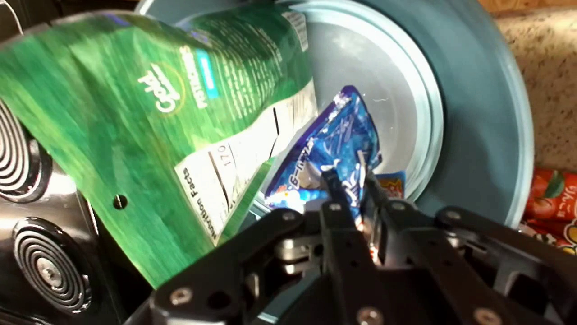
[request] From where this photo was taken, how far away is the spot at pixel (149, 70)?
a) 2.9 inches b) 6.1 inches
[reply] b
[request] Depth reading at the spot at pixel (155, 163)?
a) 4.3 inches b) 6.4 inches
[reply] b
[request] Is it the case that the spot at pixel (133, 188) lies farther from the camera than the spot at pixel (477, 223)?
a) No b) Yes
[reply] b
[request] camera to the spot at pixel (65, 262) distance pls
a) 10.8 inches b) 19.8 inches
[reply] b
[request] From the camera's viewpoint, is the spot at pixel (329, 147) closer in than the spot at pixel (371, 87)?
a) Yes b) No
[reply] a
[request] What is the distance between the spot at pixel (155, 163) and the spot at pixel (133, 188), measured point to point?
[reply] 0.7 inches
